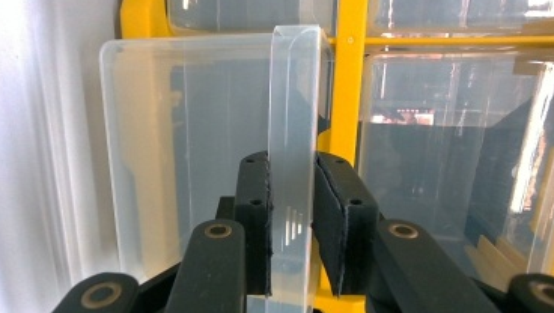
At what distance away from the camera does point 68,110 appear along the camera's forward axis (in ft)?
0.439

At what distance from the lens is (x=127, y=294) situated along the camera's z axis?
0.181 ft

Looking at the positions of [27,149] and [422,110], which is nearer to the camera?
[27,149]

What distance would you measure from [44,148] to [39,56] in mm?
35

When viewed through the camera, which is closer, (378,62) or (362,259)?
(362,259)

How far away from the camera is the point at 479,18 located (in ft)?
0.447

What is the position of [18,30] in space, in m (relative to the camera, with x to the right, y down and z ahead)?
(-0.090, -0.044, 0.110)

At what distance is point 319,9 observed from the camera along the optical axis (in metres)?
0.135

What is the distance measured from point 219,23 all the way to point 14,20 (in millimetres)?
79

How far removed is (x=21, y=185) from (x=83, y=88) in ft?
0.160

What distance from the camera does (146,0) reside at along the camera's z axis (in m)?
0.145

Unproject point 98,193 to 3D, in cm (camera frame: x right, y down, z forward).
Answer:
(-8.6, 1.8, 15.4)

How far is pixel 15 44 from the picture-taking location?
0.361 ft

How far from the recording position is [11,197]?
11.2 centimetres

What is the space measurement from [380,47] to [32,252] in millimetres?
163

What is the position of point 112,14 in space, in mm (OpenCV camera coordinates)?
(-79, -69, 154)

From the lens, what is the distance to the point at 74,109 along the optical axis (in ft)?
0.448

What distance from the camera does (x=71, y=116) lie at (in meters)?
0.135

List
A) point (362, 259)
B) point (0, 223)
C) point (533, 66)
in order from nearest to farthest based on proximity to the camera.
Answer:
point (362, 259) → point (0, 223) → point (533, 66)

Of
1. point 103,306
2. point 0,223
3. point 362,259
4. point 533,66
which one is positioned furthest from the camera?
point 533,66

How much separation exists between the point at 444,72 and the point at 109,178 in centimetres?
16.5

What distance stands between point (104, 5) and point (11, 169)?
0.085 meters

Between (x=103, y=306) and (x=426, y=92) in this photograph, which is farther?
(x=426, y=92)
